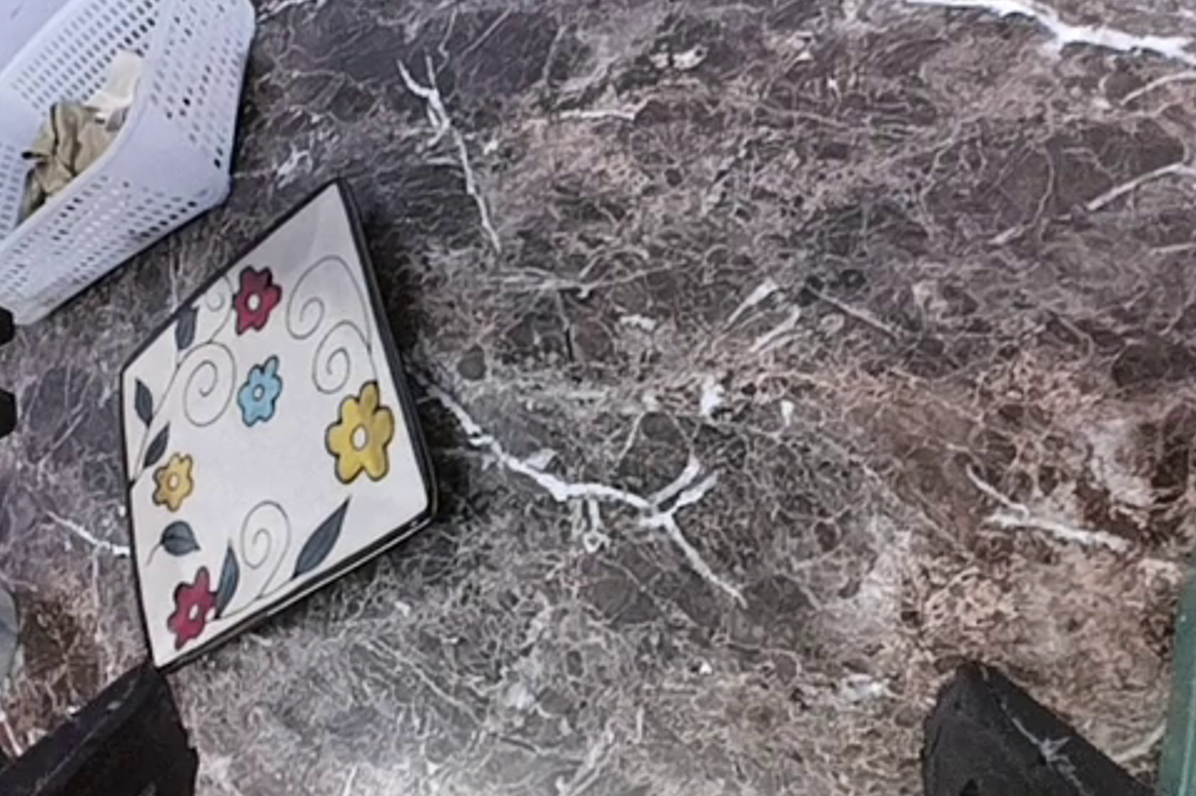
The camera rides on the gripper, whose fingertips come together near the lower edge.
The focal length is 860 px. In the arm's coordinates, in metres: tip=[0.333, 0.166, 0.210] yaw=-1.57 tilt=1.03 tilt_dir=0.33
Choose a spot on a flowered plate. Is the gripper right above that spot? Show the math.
Flowered plate: pixel (280, 470)
Spot straight below the gripper: (846, 743)
Gap right in the picture: about -0.256 m
Gap up in the picture: about 0.136 m
Picture right, in the arm's axes = (cos(yaw), sin(yaw)) = (cos(-1.57), sin(-1.57)) = (0.001, -1.000)
Picture up, in the arm's axes = (-sin(yaw), cos(yaw)) = (1.000, 0.001)
Move = gap right * picture right + gap up * picture up = -0.256 * (0.001, -1.000) + 0.136 * (1.000, 0.001) = (0.136, 0.256) m
New position = tip + move = (0.333, 0.166) + (0.136, 0.256) = (0.469, 0.422) m
Distance to move = sqrt(0.136^2 + 0.256^2) = 0.290 m
Lined up (within 0.02 m)? 0.290 >= 0.02, so no
